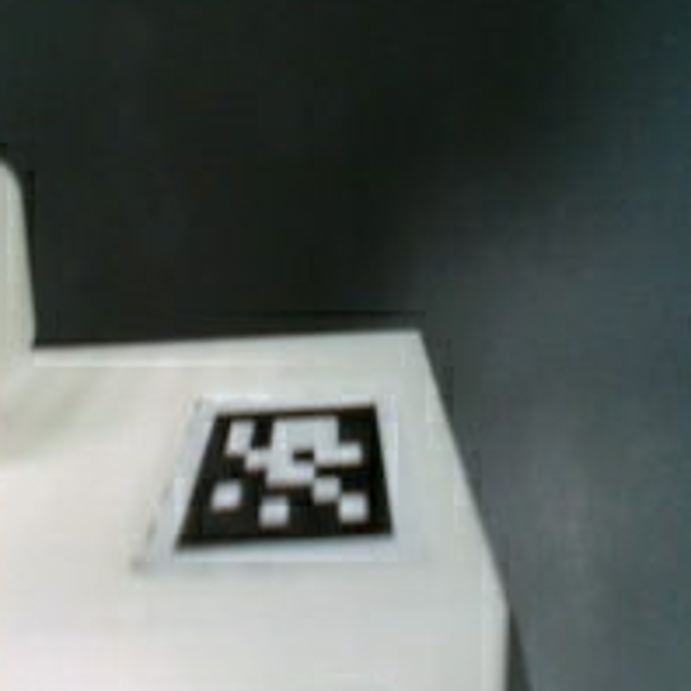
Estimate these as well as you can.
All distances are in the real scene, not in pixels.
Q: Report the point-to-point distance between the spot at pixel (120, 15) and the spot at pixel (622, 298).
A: 10.5 cm
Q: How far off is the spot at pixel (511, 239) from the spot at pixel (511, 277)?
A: 0.5 cm
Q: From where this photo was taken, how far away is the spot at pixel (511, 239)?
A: 11.3 cm
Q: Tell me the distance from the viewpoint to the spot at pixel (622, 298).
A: 11.6 cm
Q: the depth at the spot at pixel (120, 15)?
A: 10.2 cm
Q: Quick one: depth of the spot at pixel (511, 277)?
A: 11.4 cm
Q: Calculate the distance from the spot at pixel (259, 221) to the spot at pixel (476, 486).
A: 5.6 cm
